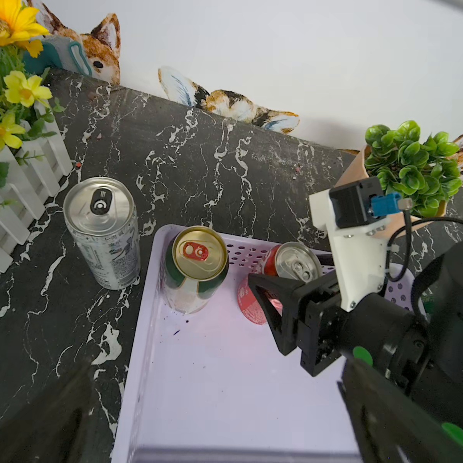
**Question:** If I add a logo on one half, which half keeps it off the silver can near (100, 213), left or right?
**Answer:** right

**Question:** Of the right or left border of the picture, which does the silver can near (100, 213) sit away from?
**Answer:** right

